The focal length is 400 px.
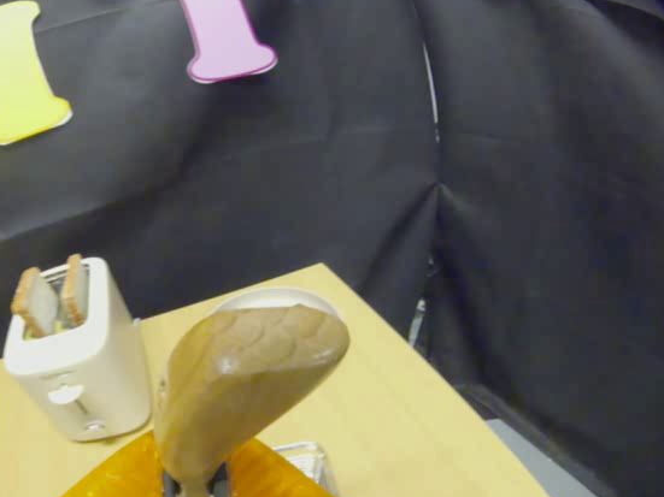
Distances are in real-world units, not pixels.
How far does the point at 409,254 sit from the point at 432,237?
94 mm

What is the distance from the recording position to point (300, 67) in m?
0.697

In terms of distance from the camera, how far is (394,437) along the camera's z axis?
0.387m

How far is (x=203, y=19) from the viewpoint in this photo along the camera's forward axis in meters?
0.562

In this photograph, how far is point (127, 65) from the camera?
526 mm

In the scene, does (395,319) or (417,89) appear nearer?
(417,89)

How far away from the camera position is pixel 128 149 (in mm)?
575

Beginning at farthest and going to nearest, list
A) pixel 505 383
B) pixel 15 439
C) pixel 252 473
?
pixel 505 383
pixel 15 439
pixel 252 473

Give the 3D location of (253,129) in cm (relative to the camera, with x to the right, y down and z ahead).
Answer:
(-13.2, -25.4, 69.0)

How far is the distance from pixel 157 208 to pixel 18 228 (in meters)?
0.256

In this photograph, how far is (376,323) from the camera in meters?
0.569

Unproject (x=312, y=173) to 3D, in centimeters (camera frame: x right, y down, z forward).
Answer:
(-3.3, -17.3, 79.2)

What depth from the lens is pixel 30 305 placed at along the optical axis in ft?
1.066

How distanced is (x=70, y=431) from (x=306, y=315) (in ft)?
1.404

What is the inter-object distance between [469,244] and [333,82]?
554mm

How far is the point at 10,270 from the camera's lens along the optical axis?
506 mm

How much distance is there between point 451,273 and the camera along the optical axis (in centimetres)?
106.4

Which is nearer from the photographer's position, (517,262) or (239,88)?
(239,88)

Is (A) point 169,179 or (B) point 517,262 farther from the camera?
(B) point 517,262

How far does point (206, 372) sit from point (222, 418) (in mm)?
17

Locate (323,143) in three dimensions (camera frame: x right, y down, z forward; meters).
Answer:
(-0.006, -0.241, 0.780)

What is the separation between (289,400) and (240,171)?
67.5 cm

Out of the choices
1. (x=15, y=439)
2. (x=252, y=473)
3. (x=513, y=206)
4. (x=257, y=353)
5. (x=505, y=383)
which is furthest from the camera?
(x=505, y=383)
